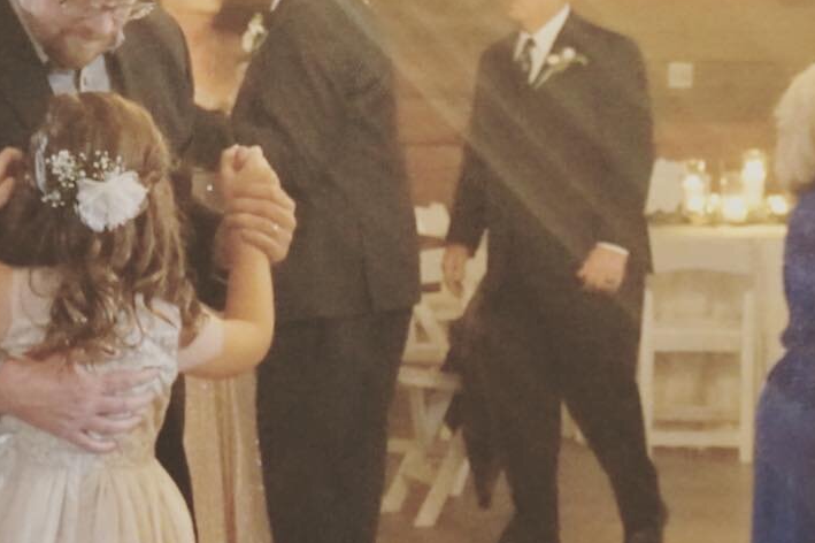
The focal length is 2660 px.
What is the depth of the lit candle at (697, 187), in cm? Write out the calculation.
Edge pixels: (697, 160), (698, 221)
Real span ≈ 23.0 cm
Span in the image = √((698 − 697)² + (221 − 160)²) = 61 px
Depth = focal length × real span ÷ span in the image = 2660 × 23.0 ÷ 61 = 1003.0 cm
